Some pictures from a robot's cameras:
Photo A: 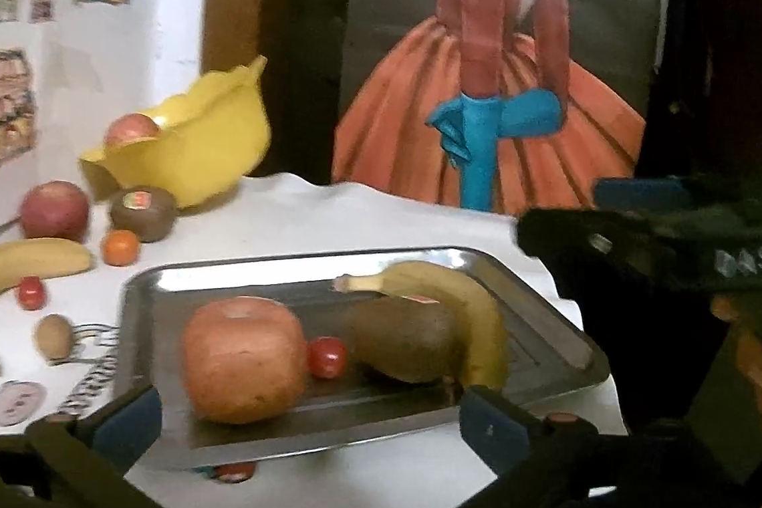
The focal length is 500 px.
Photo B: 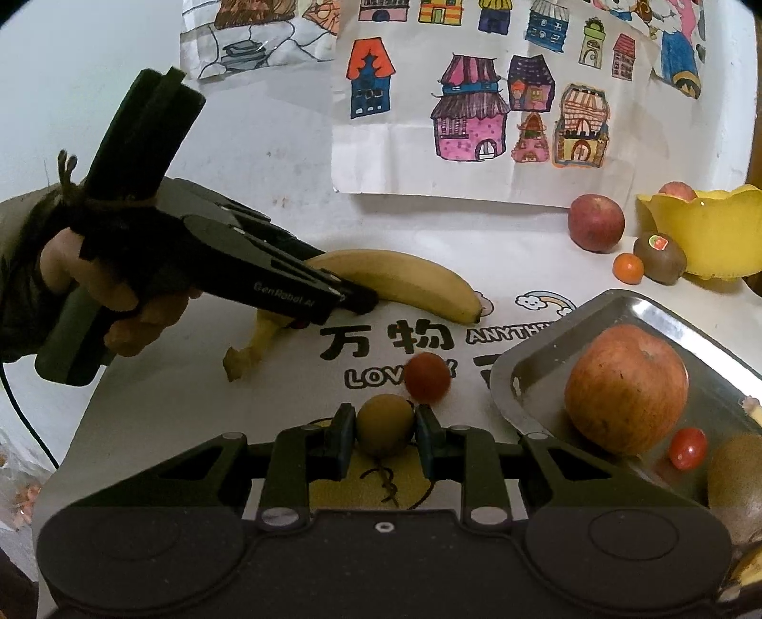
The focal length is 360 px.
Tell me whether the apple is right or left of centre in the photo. right
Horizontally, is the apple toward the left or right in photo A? left
